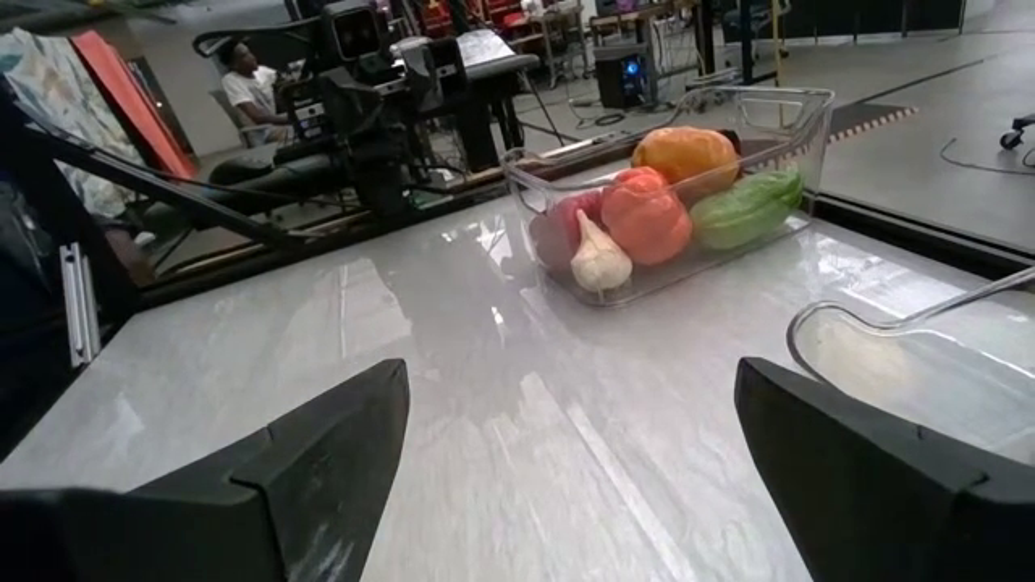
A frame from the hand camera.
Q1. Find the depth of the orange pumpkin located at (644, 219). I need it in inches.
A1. 16.2

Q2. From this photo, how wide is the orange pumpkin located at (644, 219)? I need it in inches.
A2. 2.3

